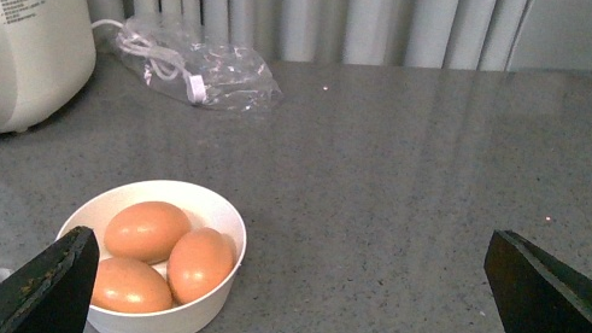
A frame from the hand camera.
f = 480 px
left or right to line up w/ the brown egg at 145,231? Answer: To bring the tool in line with the brown egg at 145,231, nudge it left.
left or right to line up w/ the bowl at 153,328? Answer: To bring the tool in line with the bowl, nudge it left.
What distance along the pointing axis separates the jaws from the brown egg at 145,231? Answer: The remaining forward travel before the fingers are even with the brown egg at 145,231 is 16.6 cm.
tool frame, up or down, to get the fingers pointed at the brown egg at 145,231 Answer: In gripper coordinates, pointing straight at the brown egg at 145,231 requires the gripper to move down.
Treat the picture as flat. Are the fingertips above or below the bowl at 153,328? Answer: In the picture, the fingertips are above the bowl at 153,328.
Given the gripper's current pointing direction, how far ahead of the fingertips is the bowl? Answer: To be level with the bowl, the gripper must still advance 9.8 cm.
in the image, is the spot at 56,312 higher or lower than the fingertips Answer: The spot at 56,312 is lower in the image.
